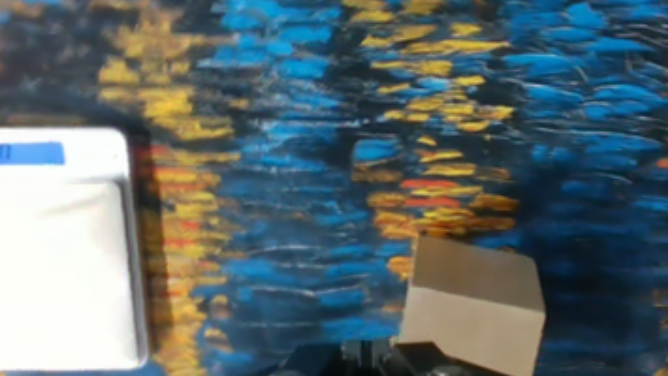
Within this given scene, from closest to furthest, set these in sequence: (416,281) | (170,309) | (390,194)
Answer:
(416,281) < (390,194) < (170,309)

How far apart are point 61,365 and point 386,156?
0.202m

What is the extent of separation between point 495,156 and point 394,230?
0.205ft

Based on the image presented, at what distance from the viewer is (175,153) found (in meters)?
0.424

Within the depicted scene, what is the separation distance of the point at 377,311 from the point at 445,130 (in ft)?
0.331

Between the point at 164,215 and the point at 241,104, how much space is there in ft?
0.236

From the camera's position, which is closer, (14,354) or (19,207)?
(19,207)

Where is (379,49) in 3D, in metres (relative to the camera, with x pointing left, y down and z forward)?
(-0.021, -0.065, 0.393)

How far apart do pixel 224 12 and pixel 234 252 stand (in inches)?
4.80

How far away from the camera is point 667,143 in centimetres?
38.8

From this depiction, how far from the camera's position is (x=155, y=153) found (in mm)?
425

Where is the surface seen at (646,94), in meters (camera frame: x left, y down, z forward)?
(-0.143, -0.043, 0.382)

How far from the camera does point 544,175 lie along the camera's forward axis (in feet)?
1.312

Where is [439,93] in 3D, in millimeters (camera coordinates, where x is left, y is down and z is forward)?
(-50, -45, 395)

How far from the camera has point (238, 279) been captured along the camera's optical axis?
0.441 metres

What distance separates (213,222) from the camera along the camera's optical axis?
0.434 metres

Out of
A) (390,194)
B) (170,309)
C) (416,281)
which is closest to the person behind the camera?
(416,281)

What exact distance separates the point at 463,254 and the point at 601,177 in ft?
0.245

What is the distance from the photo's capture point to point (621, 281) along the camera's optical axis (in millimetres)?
413

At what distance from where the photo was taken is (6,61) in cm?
42.1

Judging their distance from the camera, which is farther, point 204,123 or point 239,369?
point 239,369

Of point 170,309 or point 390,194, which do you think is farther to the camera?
point 170,309

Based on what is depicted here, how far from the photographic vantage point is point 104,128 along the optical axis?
0.418 metres
